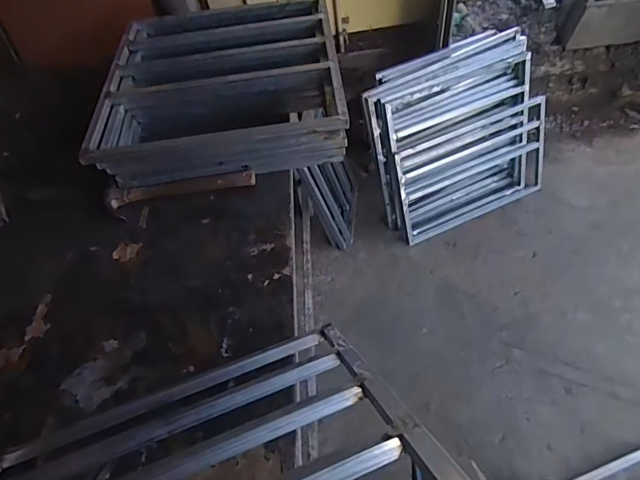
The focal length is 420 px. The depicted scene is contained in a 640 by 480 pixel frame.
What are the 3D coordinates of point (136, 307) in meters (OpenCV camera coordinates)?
(-0.328, 0.122, 0.748)

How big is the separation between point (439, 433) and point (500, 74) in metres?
1.233

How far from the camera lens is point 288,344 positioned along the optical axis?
26.80 inches

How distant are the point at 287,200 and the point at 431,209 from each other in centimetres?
96.5

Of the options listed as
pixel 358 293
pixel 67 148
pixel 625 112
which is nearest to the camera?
pixel 67 148

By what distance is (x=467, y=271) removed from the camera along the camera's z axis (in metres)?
1.613

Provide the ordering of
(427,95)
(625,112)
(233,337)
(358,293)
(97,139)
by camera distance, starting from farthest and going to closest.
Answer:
(625,112) > (358,293) > (427,95) > (97,139) > (233,337)

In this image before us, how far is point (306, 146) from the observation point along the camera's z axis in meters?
0.870

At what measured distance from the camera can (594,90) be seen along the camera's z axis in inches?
76.80

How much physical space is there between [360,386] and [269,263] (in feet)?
1.244

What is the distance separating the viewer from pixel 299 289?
1.341 metres

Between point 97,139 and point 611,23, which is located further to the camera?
point 611,23

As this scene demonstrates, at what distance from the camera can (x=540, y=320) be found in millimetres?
1469

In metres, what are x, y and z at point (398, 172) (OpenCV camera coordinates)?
(0.281, -0.241, 1.502)

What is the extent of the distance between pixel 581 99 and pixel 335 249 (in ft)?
4.515

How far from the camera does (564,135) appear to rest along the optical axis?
1.948 meters

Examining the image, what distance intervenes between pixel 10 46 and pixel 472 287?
1.883 metres

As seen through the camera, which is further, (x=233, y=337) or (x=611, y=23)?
(x=611, y=23)

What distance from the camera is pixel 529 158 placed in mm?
1701

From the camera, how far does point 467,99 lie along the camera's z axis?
151.8 cm

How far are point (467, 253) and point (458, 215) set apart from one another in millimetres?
182

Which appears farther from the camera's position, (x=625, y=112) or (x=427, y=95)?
(x=625, y=112)

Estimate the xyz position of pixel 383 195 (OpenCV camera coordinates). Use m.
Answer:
(0.248, -0.173, 1.635)
